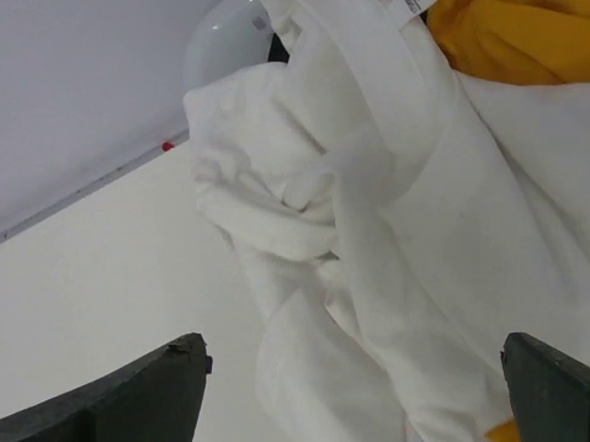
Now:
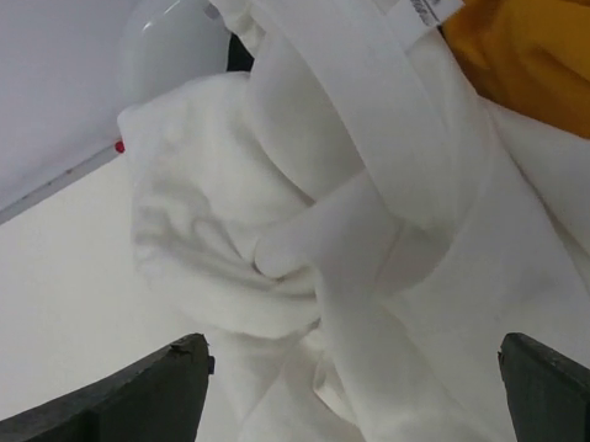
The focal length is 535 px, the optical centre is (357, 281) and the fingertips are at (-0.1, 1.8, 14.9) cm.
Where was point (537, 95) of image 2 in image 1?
[493, 70]
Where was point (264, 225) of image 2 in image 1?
[290, 174]
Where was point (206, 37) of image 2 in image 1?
[252, 43]
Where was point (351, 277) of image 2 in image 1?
[358, 200]
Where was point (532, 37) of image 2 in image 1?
[487, 26]
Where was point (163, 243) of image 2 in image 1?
[216, 182]
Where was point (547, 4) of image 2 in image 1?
[497, 5]
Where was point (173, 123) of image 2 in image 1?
[227, 97]
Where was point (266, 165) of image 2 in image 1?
[295, 127]
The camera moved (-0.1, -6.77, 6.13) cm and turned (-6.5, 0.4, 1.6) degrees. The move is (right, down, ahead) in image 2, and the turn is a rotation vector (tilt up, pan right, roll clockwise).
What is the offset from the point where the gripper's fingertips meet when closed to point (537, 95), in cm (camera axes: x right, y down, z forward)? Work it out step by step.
Match in image 1: (493, 70)
Lens distortion: small
Without the rotation = (493, 70) rotated by (6.5, -0.4, -1.6) degrees = (489, -7)
Disparity in y = -7 - 95 = -102 px
Pixels from centre = -7 - 281 = -288 px
Depth = (focal length * move down - pixels from centre * move ahead) / disparity = (535 * (-6.77) - (-288) * 6.13) / (-102) = (-3621.95 - (-1765.44)) / (-102) = -1856.51 / (-102) = 18.2 cm
Right of the camera = (x - centre x) * depth / focal length = (537 - 357) * 18.2 / 535 = 6.1 cm
Down from the camera = (y - centre y) * depth / focal length = (95 - 281) * 18.2 / 535 = -6.3 cm
From the fingertips = (right, down, depth) - fingertips = (6.1, -6.3, 18.2) - (-0.1, 1.8, 14.9) = (6.2, -8.1, 3.3) cm
If I closed now, would that point be between the fingertips? no
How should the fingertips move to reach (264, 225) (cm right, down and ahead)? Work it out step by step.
Match in image 1: (290, 174)
Lens distortion: small
Without the rotation = (290, 174) rotated by (6.5, -0.4, -1.6) degrees = (280, 111)
Disparity in y = 111 - 225 = -114 px
Pixels from centre = 111 - 281 = -170 px
Depth = (focal length * move down - pixels from centre * move ahead) / disparity = (535 * (-6.77) - (-170) * 6.13) / (-114) = (-3621.95 - (-1042.1)) / (-114) = -2579.85 / (-114) = 22.6 cm
Right of the camera = (x - centre x) * depth / focal length = (264 - 357) * 22.6 / 535 = -3.9 cm
Down from the camera = (y - centre y) * depth / focal length = (225 - 281) * 22.6 / 535 = -2.4 cm
From the fingertips = (right, down, depth) - fingertips = (-3.9, -2.4, 22.6) - (-0.1, 1.8, 14.9) = (-3.8, -4.2, 7.7) cm
If I closed now, would that point be between the fingertips? no
